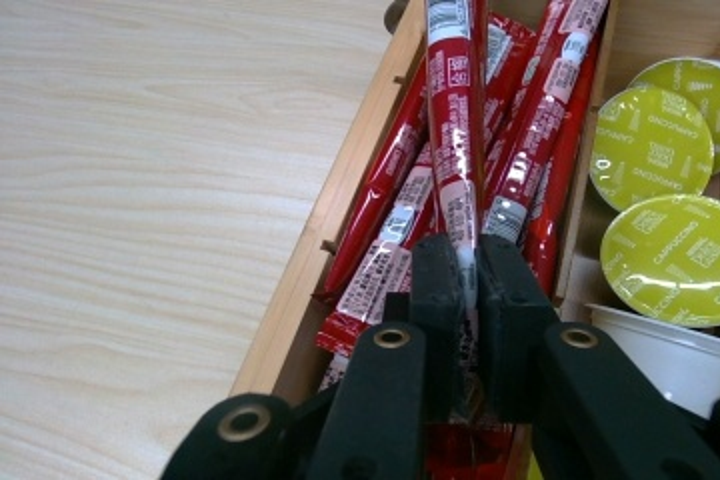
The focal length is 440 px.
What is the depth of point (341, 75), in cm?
27.1
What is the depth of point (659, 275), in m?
0.149
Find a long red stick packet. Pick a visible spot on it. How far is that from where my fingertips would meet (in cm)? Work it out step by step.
Where the fingertips would meet: at (457, 265), depth: about 11.2 cm
Long red stick packet: at (549, 95), depth: about 15.2 cm
Forward = object depth - fingertip depth = 15.2 - 11.2 = 4.0 cm
Right of the fingertips: about 3.5 cm
Down from the fingertips: about -5.7 cm
Straight-line distance = sqrt(forward^2 + right^2 + down^2) = sqrt(4.0^2 + 3.5^2 + (-5.7)^2) = 7.8 cm
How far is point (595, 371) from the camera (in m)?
0.064
